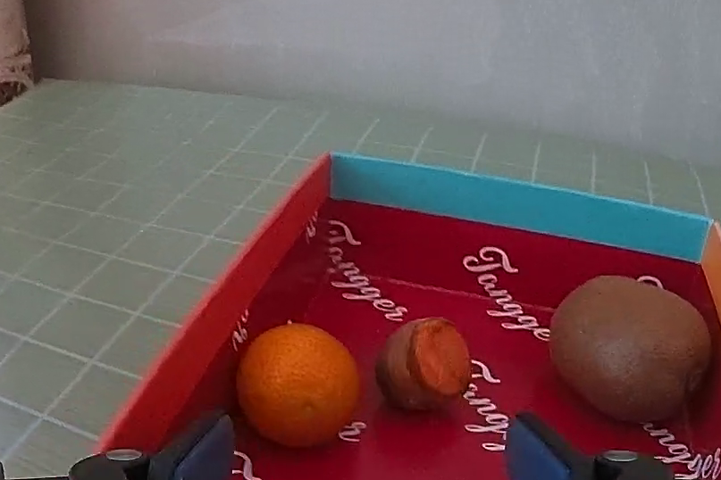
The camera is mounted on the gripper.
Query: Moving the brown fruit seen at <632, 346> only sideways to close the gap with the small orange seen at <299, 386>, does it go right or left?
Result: Left.
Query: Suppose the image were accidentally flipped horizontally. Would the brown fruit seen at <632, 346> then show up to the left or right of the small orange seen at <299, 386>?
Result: Left.
